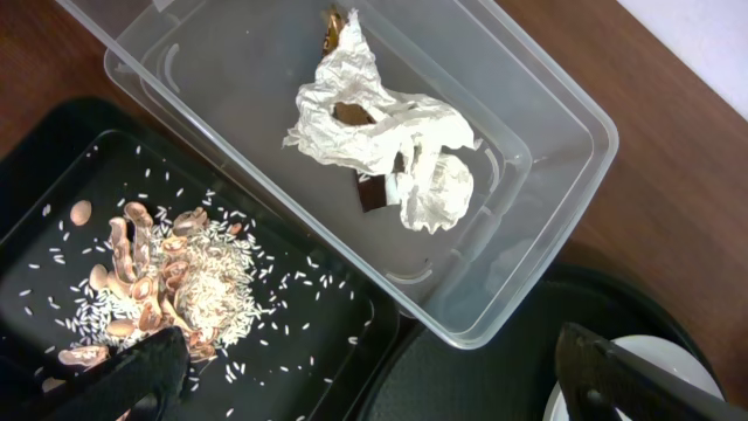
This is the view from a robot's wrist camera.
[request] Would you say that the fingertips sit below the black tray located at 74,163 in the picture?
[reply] yes
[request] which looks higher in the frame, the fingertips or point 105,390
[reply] the fingertips
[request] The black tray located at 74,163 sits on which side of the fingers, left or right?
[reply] left
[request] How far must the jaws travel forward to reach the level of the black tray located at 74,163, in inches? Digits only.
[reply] 7
